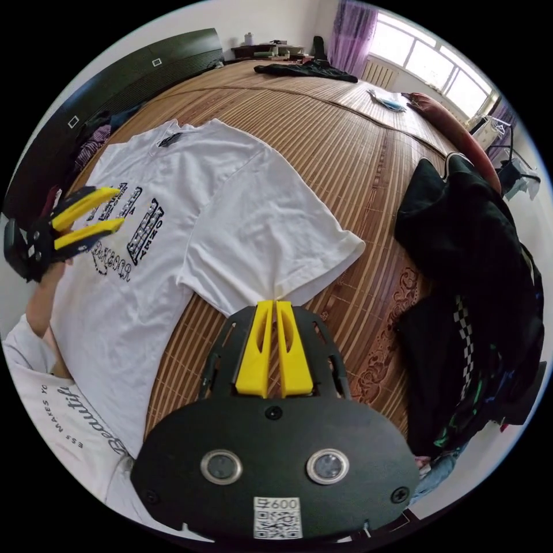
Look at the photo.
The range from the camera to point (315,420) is 4.1 cm.
